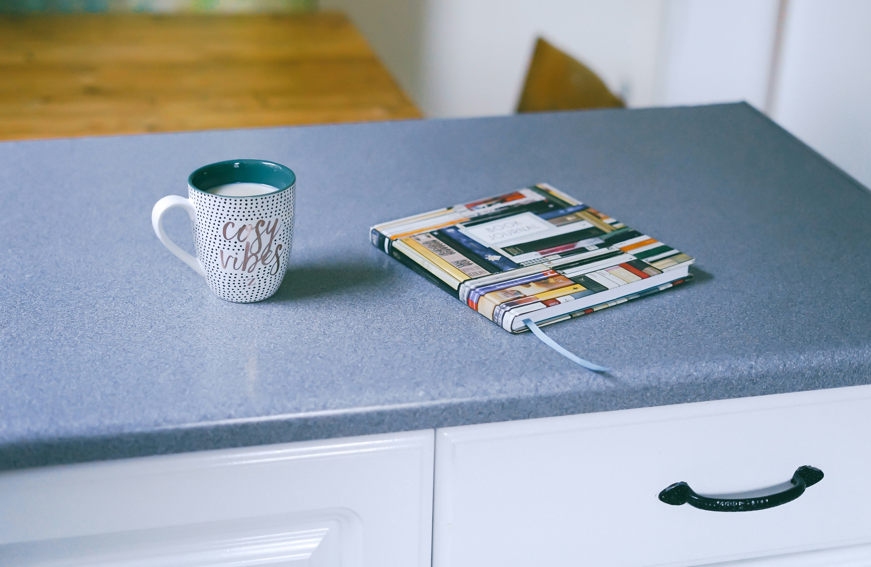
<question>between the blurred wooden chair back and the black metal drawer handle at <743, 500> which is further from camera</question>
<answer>blurred wooden chair back</answer>
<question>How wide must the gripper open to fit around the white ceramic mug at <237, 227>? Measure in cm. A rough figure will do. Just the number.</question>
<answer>10</answer>
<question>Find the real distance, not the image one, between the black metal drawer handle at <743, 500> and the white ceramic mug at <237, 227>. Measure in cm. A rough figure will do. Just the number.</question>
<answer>41</answer>
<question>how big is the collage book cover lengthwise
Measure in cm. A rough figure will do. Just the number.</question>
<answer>25</answer>
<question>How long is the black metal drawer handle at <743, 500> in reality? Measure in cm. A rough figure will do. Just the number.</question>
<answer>12</answer>
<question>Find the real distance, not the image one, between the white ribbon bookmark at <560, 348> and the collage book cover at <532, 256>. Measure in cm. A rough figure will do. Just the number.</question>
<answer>12</answer>
